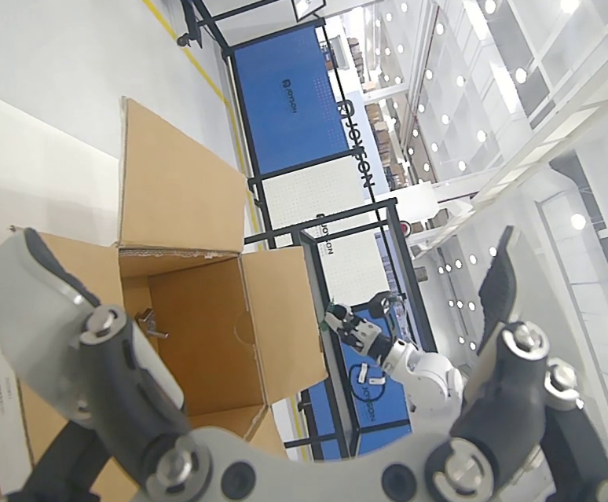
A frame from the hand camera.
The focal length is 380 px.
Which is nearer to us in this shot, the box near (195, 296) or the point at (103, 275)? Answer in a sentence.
The point at (103, 275) is the nearer one.

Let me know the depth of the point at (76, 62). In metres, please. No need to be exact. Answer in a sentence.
It's roughly 1.5 m from the lens.

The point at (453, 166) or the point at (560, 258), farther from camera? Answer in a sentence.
I think the point at (453, 166).

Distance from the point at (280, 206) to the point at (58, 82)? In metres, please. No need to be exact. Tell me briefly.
~2.3 m

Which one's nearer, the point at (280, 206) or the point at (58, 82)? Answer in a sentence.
That would be the point at (58, 82).

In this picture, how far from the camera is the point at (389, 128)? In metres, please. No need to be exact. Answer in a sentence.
I'd say 5.8 m.

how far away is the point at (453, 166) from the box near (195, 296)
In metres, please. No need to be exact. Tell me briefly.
Around 6.1 m.

